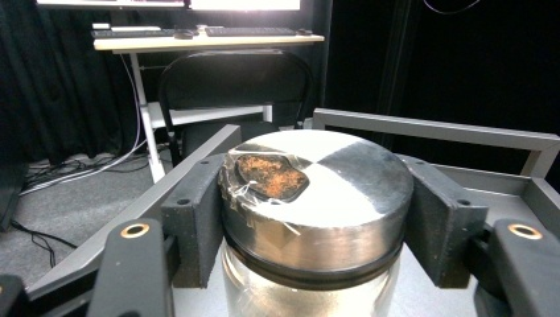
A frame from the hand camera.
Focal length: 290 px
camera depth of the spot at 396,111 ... 132.6 centimetres
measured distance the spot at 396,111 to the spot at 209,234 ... 139.0 centimetres
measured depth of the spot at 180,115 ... 142.7 centimetres
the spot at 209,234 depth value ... 7.7 centimetres
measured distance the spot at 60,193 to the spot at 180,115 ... 81.2 centimetres
